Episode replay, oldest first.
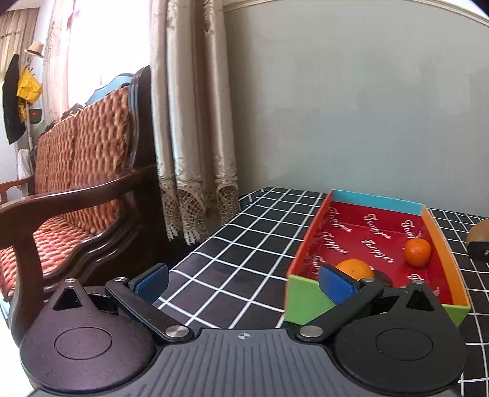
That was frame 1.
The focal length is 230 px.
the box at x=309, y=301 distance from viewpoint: 17cm
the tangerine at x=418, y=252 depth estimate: 23cm
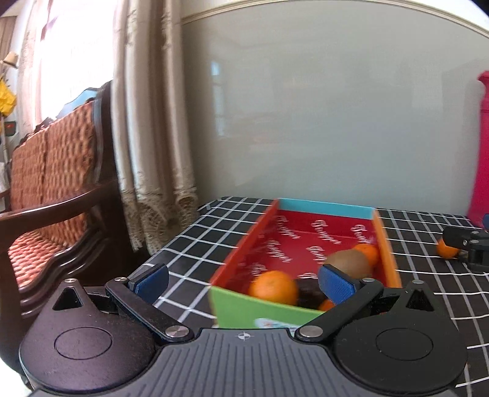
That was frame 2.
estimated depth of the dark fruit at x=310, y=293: 21cm
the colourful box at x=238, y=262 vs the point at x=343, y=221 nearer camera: The colourful box at x=238, y=262
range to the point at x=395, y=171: 46cm
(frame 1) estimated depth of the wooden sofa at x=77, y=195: 41cm
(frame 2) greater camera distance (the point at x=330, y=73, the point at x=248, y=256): The point at x=330, y=73
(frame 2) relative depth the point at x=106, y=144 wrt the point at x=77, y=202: 11cm
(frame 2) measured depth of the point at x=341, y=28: 38cm
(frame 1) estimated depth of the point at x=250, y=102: 58cm
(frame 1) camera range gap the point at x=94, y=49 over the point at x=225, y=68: 42cm
